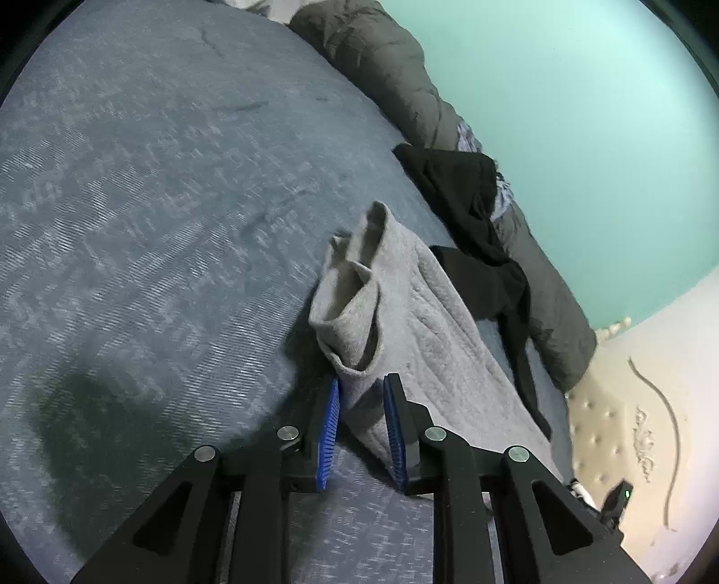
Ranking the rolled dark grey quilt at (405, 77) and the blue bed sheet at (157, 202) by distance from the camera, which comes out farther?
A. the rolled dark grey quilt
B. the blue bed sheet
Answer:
A
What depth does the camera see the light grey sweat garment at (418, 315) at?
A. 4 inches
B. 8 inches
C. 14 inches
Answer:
B
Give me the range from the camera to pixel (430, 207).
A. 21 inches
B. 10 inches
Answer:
A
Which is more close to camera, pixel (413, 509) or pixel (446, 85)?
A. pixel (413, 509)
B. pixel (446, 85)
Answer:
A
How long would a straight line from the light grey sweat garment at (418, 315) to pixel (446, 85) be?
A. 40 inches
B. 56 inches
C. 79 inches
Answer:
A
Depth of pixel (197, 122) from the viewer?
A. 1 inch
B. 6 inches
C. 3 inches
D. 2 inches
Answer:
B
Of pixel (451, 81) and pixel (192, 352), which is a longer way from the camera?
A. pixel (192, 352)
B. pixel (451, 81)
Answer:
B
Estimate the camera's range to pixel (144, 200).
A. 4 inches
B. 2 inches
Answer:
A
